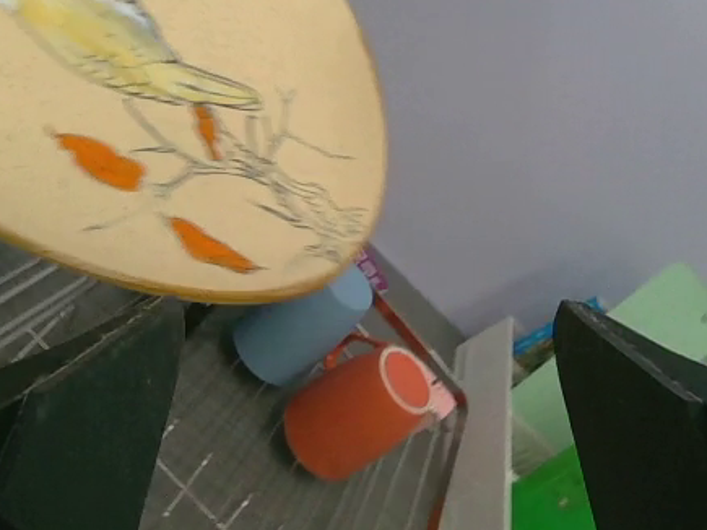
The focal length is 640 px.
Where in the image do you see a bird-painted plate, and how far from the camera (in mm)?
(101,59), 204 mm

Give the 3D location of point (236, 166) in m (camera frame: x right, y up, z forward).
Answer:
(-0.041, 0.034, 0.222)

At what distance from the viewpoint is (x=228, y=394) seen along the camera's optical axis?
534 mm

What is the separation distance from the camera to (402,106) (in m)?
0.740

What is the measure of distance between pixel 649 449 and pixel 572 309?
1.67 inches

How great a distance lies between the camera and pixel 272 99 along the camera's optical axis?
0.787 feet

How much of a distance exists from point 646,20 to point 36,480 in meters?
0.706

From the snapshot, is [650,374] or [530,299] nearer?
[650,374]

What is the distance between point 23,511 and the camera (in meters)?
0.086

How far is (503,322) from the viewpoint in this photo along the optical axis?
80.2 cm

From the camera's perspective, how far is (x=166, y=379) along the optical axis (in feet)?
0.457

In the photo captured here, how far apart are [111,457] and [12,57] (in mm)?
132

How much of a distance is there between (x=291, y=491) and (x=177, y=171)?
1.267 ft

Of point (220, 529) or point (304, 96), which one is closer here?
point (304, 96)

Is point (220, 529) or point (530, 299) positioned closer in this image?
point (220, 529)

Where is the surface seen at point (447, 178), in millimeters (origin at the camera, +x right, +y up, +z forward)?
(116, 107, 773)

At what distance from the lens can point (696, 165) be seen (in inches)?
27.44

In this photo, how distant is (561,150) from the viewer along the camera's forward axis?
2.376ft
